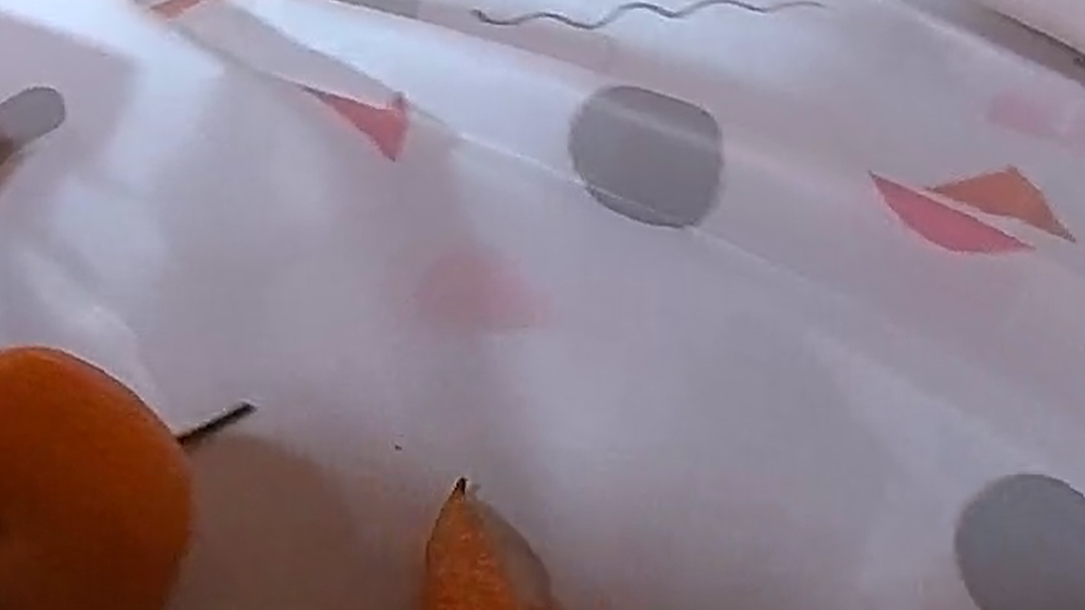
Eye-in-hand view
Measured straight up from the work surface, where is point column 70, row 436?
It's 31 mm up.

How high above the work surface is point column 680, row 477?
Its height is 0 mm.

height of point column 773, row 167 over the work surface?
It's 21 mm up.

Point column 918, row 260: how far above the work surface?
It's 20 mm up.

